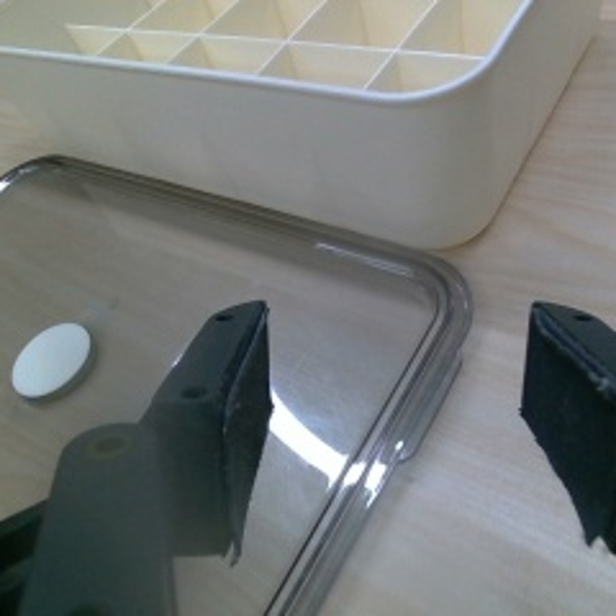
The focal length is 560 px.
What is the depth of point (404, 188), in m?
0.195
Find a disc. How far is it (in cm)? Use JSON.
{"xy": [50, 360], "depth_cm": 22.8}
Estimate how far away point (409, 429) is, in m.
0.181
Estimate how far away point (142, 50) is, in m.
0.307
